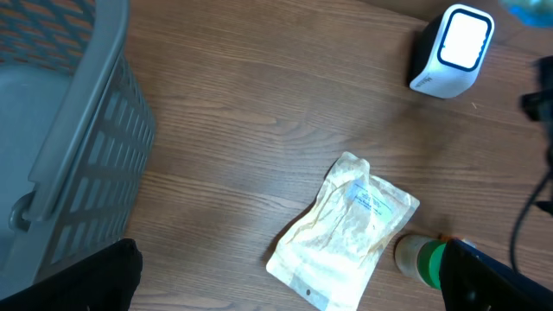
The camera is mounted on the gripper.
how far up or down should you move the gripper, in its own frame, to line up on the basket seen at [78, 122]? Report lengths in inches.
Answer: up 0.8 inches
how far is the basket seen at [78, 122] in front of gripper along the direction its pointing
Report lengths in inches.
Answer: roughly 3.1 inches
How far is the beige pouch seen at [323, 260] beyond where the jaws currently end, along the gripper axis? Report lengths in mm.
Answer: roughly 230 millimetres
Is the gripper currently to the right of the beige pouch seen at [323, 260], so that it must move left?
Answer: no
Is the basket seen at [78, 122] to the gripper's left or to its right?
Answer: left
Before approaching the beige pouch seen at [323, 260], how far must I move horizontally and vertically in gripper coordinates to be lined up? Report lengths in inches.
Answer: right 2.7 inches, down 9.6 inches
